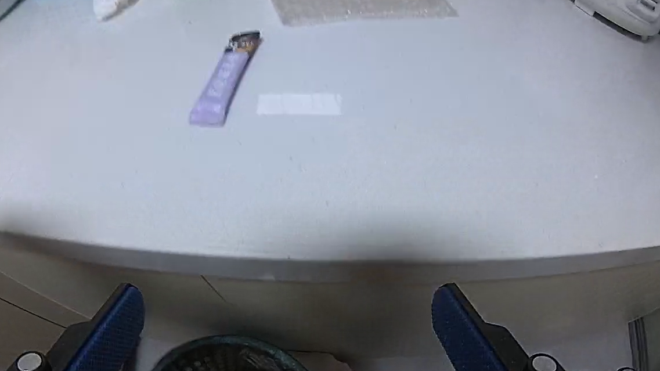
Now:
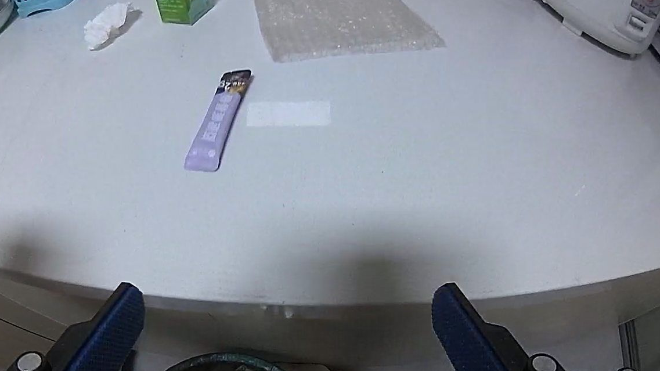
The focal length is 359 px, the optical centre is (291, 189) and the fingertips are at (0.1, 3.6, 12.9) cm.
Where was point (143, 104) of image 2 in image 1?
[149, 66]
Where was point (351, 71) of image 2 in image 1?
[362, 36]
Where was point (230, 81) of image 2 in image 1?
[239, 42]
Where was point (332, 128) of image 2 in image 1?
[343, 87]
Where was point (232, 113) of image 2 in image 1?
[240, 72]
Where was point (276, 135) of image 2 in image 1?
[284, 92]
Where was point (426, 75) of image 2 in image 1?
[439, 41]
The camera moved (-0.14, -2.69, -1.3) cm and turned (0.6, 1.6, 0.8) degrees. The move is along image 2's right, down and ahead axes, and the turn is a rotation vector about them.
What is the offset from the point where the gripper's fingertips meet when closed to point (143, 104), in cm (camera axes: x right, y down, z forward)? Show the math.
Match in image 1: (149, 66)
Lens distortion: too large to triangulate
Depth by eye ≈ 29.9 cm
Right of the camera ≈ -13.5 cm
Down from the camera ≈ -7.7 cm
Offset = (right, down, depth) - fingertips = (-13.5, -7.7, 29.9) - (0.1, 3.6, 12.9) = (-13.6, -11.3, 17.0) cm
Between the fingers? no
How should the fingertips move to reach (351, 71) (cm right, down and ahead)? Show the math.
Match in image 1: (362, 36)
Lens distortion: too large to triangulate
Depth by eye ≈ 30.4 cm
Right of the camera ≈ 5.3 cm
Down from the camera ≈ -10.5 cm
Offset = (right, down, depth) - fingertips = (5.3, -10.5, 30.4) - (0.1, 3.6, 12.9) = (5.2, -14.1, 17.5) cm
Between the fingers? no
